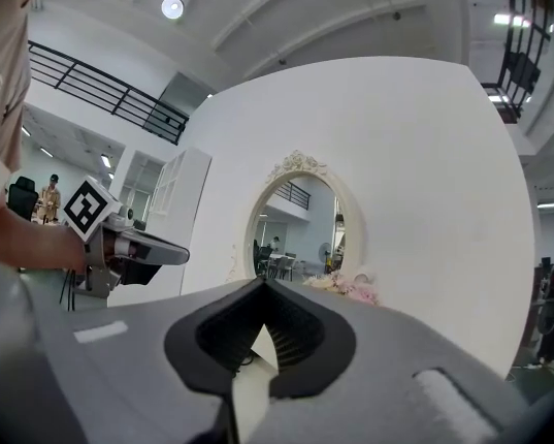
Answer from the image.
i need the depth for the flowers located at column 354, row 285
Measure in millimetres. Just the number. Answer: 345
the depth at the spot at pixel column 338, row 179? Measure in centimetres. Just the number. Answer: 50.7
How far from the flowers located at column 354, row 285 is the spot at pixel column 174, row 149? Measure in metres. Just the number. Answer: 3.570
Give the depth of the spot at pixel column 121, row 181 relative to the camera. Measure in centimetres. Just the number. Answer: 191.9
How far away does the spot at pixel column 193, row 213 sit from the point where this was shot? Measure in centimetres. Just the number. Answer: 122.0
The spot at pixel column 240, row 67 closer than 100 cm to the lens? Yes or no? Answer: no
